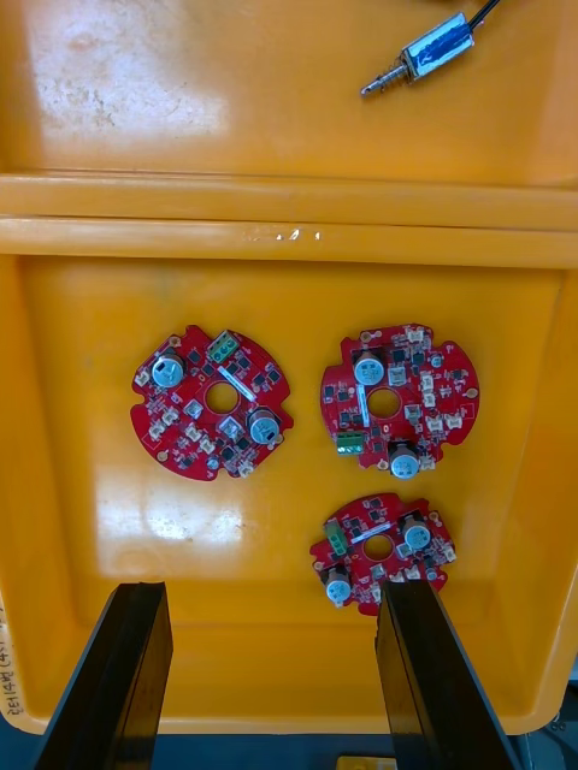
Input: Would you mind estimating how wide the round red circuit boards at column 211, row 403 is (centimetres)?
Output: 9.2
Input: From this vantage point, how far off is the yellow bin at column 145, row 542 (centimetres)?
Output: 32.0
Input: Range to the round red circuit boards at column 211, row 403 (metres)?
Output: 0.281
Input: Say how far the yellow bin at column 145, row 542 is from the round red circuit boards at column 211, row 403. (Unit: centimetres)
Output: 11.6
